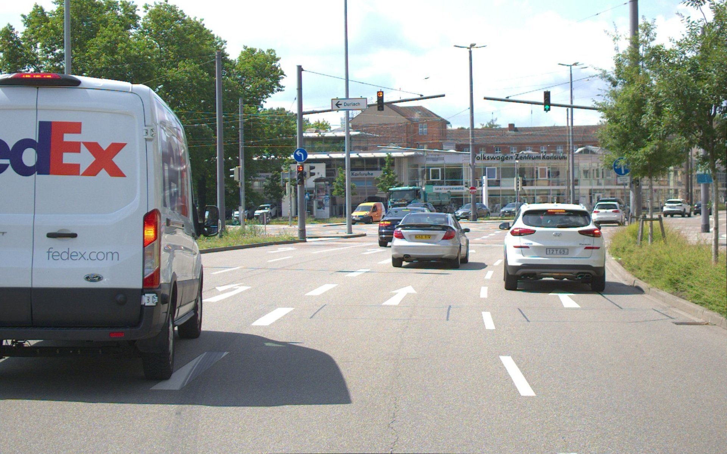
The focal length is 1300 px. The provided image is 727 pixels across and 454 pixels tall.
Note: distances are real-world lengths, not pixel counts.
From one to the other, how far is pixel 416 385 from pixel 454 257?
20.8 m

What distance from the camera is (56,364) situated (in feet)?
35.9

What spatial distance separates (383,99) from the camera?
5401 cm

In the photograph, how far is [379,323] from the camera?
1720 cm

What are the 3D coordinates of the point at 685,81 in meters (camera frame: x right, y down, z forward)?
(5.22, -2.26, 20.88)

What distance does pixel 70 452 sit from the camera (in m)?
8.10

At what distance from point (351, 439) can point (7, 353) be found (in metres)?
3.54

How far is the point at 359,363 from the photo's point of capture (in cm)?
1281

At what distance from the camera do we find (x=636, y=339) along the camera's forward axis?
50.3 feet

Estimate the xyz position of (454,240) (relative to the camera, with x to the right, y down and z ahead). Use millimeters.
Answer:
(2277, 443, 31490)

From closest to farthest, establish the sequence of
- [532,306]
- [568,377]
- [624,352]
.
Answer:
1. [568,377]
2. [624,352]
3. [532,306]

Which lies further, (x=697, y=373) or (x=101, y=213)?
(x=697, y=373)

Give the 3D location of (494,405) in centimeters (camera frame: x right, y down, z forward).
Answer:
(106, 144, 1028)

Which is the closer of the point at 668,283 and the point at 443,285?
the point at 668,283

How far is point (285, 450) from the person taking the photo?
8270 millimetres

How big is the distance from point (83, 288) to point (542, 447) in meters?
3.71

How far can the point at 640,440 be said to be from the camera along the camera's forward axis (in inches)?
343

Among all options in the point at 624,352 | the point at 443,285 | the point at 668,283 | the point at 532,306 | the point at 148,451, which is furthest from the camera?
the point at 443,285

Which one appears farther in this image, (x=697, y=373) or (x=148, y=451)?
(x=697, y=373)

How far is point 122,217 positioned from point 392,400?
257 cm

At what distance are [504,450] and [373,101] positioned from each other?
46.1 meters

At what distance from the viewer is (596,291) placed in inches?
952

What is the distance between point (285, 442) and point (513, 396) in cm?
276
